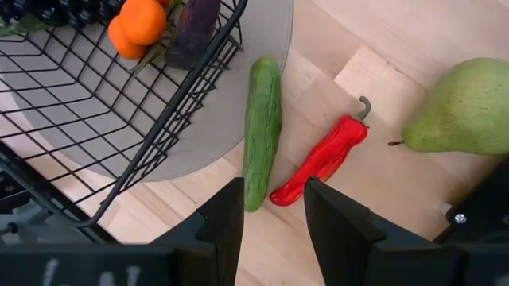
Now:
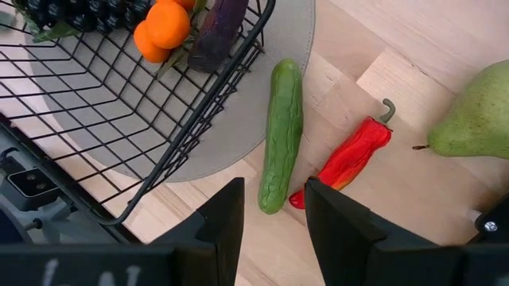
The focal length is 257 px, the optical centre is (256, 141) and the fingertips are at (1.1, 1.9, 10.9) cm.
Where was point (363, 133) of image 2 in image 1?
[340, 130]
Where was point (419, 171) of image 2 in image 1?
[395, 167]
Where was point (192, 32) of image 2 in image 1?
[169, 28]
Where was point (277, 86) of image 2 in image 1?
[255, 83]
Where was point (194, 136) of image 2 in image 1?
[172, 133]
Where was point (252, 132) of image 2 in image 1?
[232, 129]
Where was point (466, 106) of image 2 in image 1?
[437, 103]
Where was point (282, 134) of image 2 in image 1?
[261, 131]
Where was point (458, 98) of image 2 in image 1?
[430, 95]
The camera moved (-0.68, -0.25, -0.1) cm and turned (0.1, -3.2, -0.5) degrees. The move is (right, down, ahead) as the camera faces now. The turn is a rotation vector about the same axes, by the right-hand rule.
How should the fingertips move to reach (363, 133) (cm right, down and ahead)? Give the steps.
Same point in image 1: (340, 130)
Lens distortion: small
With the camera's turn undone = (340, 130) rotated by (-0.1, 3.2, 0.5) degrees = (356, 131)
Disparity in x = 356 − 363 = -7 px, too small to triangulate
Depth ≈ 24.1 cm
Right of the camera = (x − centre x) × depth ÷ focal length = (363 − 256) × 24.1 ÷ 257 = 10.0 cm
Down from the camera = (y − centre y) × depth ÷ focal length = (133 − 141) × 24.1 ÷ 257 = -0.8 cm
From the fingertips = (right, down, depth) − fingertips = (10.0, -0.8, 24.1) − (1.1, 1.9, 10.9) = (8.9, -2.7, 13.2) cm
Would closing now pinch that exact spot? no
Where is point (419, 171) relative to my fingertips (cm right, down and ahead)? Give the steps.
Same point in image 1: (395, 167)
Lens distortion: small
With the camera's turn undone = (395, 167) rotated by (-0.1, 3.2, 0.5) degrees = (414, 170)
Disparity in x = 414 − 419 = -5 px, too small to triangulate
Depth ≈ 26.5 cm
Right of the camera ≈ 17.0 cm
Down from the camera ≈ 3.2 cm
From the fingertips = (right, down, depth) − fingertips = (17.0, 3.2, 26.5) − (1.1, 1.9, 10.9) = (15.9, 1.3, 15.6) cm
Would closing now pinch that exact spot? no
